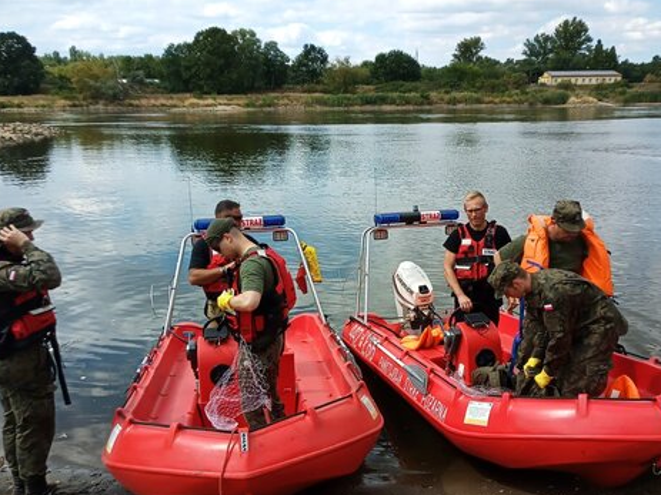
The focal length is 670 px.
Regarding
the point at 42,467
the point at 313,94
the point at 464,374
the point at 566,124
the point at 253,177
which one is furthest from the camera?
the point at 313,94

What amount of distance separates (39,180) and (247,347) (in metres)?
20.6

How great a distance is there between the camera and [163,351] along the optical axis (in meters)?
5.88

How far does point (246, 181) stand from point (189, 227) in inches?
249

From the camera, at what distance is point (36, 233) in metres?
14.4

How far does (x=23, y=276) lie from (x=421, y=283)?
12.6 ft

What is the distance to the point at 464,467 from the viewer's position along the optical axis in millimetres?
5020

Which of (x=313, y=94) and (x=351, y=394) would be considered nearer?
(x=351, y=394)

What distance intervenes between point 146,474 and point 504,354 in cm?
334

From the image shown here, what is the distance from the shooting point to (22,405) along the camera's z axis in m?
4.33

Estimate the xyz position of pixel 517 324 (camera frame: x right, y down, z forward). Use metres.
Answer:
(1.88, 0.78, 6.65)

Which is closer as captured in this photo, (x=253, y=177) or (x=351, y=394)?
(x=351, y=394)

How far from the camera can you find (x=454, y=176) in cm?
2089

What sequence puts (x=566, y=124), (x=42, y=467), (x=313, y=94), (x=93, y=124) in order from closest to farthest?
(x=42, y=467)
(x=566, y=124)
(x=93, y=124)
(x=313, y=94)

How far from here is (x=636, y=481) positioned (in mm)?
4520

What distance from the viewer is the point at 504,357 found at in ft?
19.5

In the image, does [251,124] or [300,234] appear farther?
[251,124]

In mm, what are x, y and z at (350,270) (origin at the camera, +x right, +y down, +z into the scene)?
(330, 373, 10977)

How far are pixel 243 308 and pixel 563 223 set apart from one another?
2.30 m

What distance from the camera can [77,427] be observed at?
6.15 metres

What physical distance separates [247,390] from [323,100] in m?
70.2

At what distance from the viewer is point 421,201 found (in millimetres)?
16672

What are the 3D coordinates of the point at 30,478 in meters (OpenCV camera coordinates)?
(-1.94, 1.50, 4.50)
